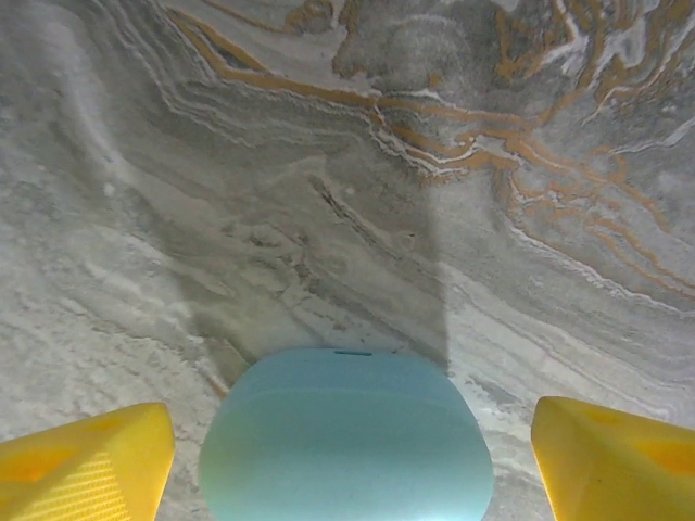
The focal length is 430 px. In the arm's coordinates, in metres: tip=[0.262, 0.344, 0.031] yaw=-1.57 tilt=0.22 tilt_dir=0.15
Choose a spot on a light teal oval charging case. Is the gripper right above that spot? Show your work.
Light teal oval charging case: at (345, 435)
Spot straight below the gripper: (353, 421)
Error right in the picture ~ -0.001 m
Error up in the picture ~ 0.006 m, after correcting for the viewing angle (in raw pixels, the point is below the landing spot)
Picture right, in the arm's axes = (cos(yaw), sin(yaw)) = (cos(-1.57), sin(-1.57)) = (0.001, -1.000)
Picture up, in the arm's axes = (-sin(yaw), cos(yaw)) = (1.000, 0.001)
Move = error right * picture right + error up * picture up = -0.001 * (0.001, -1.000) + 0.006 * (1.000, 0.001) = (0.006, 0.001) m
Target = tip + move = (0.262, 0.344) + (0.006, 0.001) = (0.268, 0.345) m
Distance to move = sqrt(0.006**2 + 0.001**2) = 0.006 m
Lined up (within 0.02 m)? 0.006 < 0.02, so yes
